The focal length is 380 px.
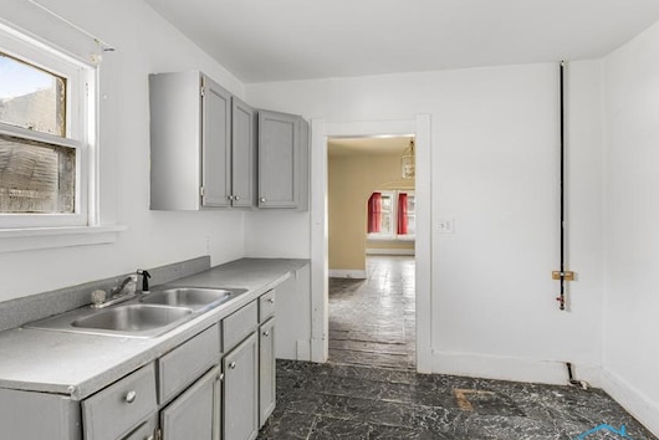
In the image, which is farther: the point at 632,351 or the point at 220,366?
the point at 632,351

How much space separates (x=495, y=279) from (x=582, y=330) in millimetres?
741

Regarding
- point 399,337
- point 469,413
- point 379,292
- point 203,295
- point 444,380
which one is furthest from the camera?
point 379,292

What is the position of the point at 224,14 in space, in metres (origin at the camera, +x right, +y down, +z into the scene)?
(-0.63, -1.24, 2.26)

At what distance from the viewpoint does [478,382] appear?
3103mm

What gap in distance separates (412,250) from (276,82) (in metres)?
8.22

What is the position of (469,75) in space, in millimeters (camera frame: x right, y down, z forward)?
(1149, -1197, 3196)

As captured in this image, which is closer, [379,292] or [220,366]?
[220,366]

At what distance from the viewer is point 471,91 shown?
3.19m

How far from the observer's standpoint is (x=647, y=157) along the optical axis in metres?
2.53

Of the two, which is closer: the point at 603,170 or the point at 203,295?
the point at 203,295

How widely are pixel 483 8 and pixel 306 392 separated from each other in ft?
9.17

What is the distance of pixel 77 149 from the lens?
1.70 meters

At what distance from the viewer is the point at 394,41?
2.68 metres

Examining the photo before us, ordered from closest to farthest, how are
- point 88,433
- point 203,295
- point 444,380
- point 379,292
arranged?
point 88,433
point 203,295
point 444,380
point 379,292

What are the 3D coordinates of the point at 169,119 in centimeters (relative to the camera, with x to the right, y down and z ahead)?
(-93, -58, 216)

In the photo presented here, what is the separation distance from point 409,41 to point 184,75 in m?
1.55

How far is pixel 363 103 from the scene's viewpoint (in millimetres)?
3357

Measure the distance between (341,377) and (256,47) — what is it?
8.62 feet

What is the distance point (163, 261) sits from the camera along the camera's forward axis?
2.31 m

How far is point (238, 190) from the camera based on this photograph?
8.61 feet

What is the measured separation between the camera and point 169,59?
2363mm

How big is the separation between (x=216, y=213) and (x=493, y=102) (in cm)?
241
